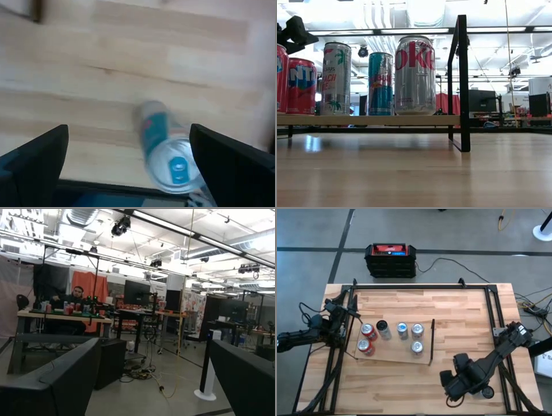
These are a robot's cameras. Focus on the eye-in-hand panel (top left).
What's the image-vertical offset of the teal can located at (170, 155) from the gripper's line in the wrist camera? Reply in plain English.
About 4.0 centimetres down.
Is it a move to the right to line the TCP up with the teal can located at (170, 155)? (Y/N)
Y
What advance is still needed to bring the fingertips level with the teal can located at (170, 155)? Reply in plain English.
Roughly 3.5 centimetres ahead of the tips.
